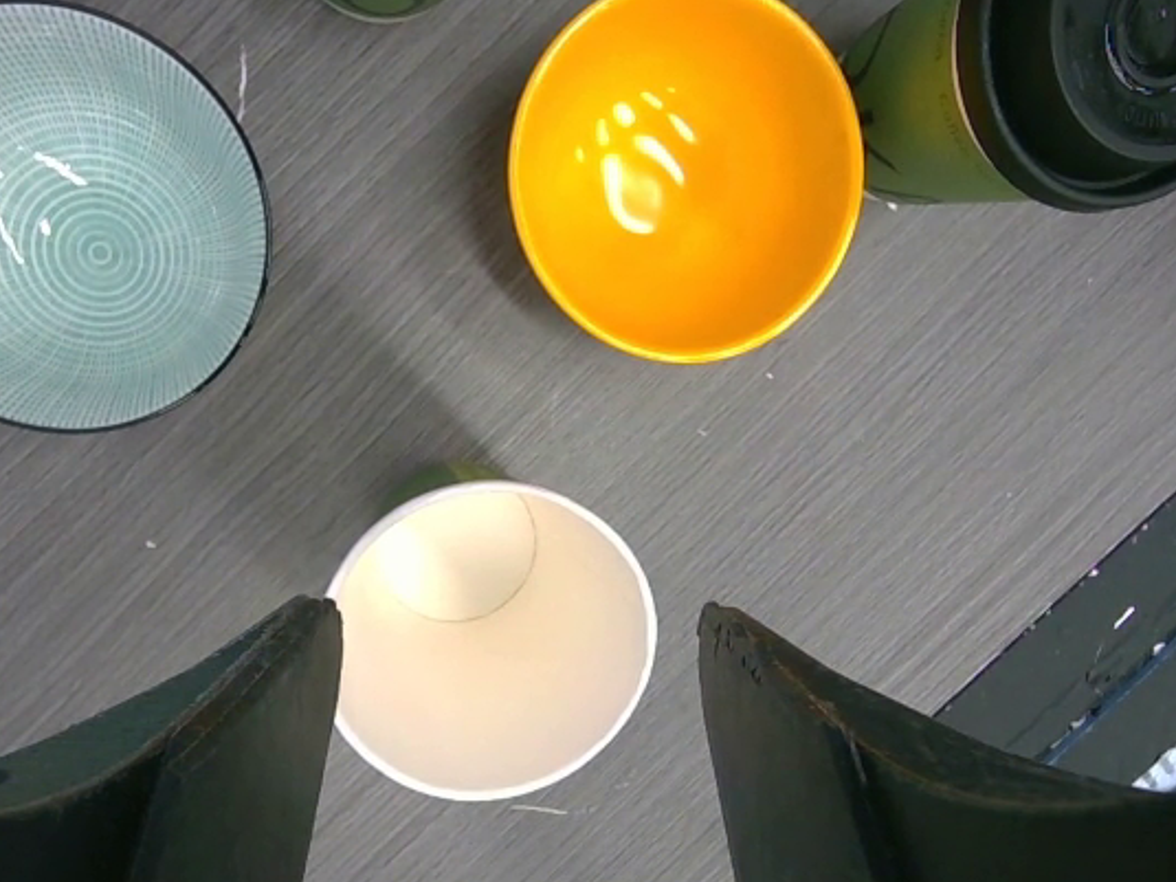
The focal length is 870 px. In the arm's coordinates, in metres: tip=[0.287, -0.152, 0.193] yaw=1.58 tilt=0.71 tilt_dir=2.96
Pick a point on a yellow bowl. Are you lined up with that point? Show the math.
Yellow bowl: pixel (689, 141)
Going straight down, the gripper lands at: (446, 476)
Gap right in the picture ~ 0.082 m
Gap up in the picture ~ 0.114 m
Picture right, in the arm's axes = (cos(yaw), sin(yaw)) = (cos(1.58), sin(1.58)) = (-0.009, 1.000)
Picture up, in the arm's axes = (-sin(yaw), cos(yaw)) = (-1.000, -0.009)
Move = gap right * picture right + gap up * picture up = 0.082 * (-0.009, 1.000) + 0.114 * (-1.000, -0.009) = (-0.115, 0.081) m
New position = tip + move = (0.287, -0.152) + (-0.115, 0.081) = (0.172, -0.071) m
Distance to move = sqrt((-0.115)**2 + 0.081**2) = 0.141 m
Lined up (within 0.02 m)? 0.141 >= 0.02, so no
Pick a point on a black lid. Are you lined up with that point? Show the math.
Black lid: pixel (1117, 67)
Going straight down, the gripper lands at: (446, 476)
Gap right in the picture ~ 0.158 m
Gap up in the picture ~ 0.114 m
Picture right, in the arm's axes = (cos(yaw), sin(yaw)) = (cos(1.58), sin(1.58)) = (-0.009, 1.000)
Picture up, in the arm's axes = (-sin(yaw), cos(yaw)) = (-1.000, -0.009)
Move = gap right * picture right + gap up * picture up = 0.158 * (-0.009, 1.000) + 0.114 * (-1.000, -0.009) = (-0.115, 0.157) m
New position = tip + move = (0.287, -0.152) + (-0.115, 0.157) = (0.172, 0.005) m
Distance to move = sqrt((-0.115)**2 + 0.157**2) = 0.195 m
Lined up (within 0.02 m)? 0.195 >= 0.02, so no
